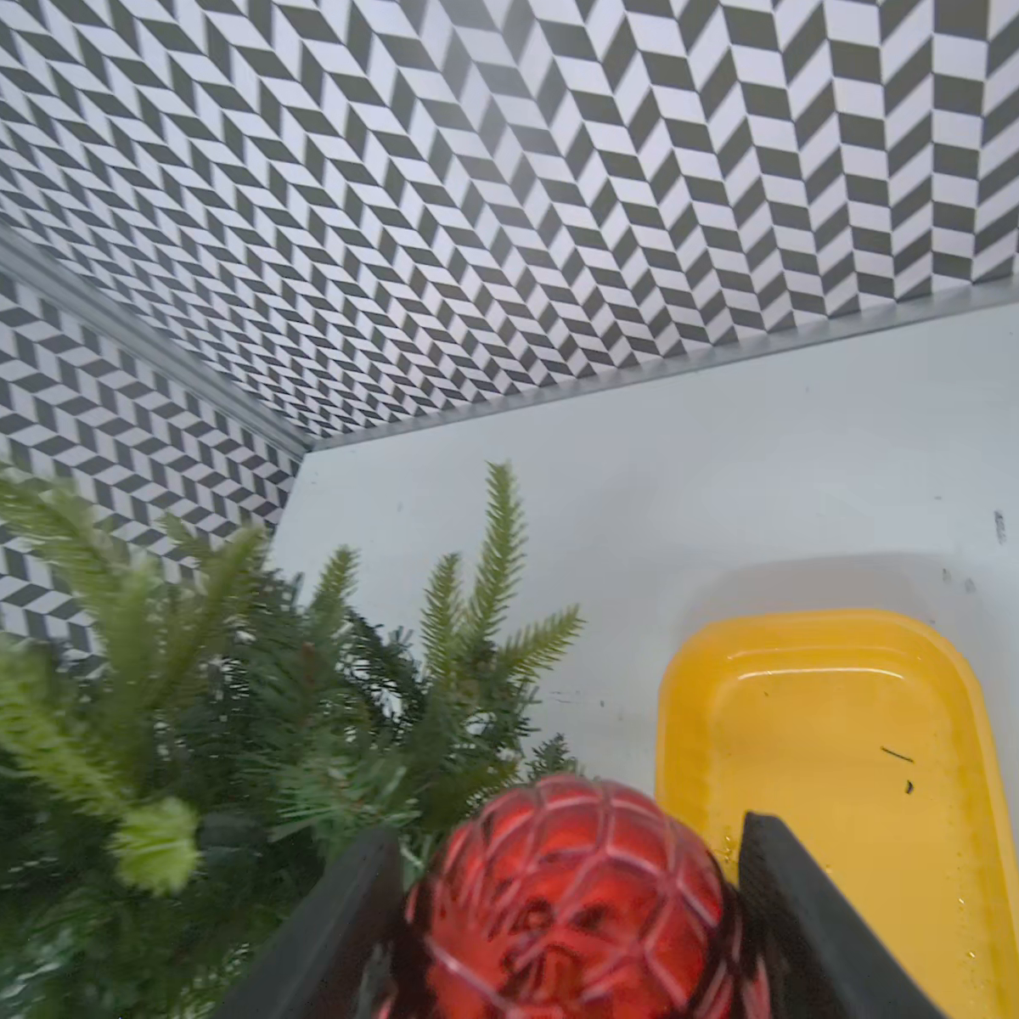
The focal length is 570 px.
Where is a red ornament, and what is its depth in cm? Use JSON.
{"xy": [560, 901], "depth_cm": 7.1}
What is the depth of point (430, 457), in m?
0.66
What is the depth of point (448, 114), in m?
0.38
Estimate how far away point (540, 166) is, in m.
0.40
